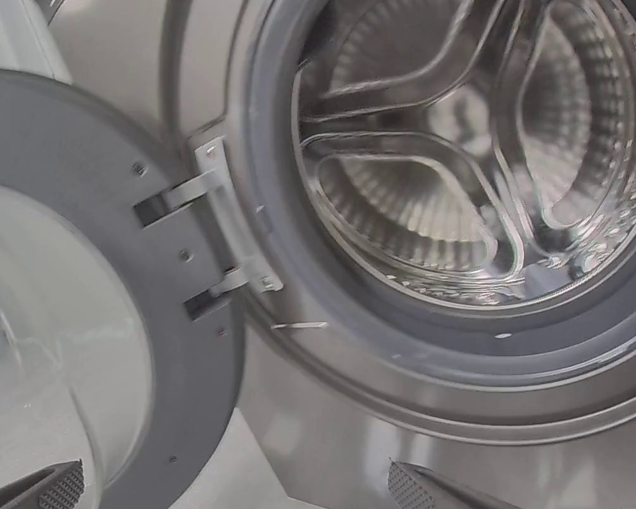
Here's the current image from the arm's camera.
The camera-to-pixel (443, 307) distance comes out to 28.7 cm.
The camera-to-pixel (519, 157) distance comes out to 41.3 cm.
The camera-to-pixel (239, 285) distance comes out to 24.6 cm.
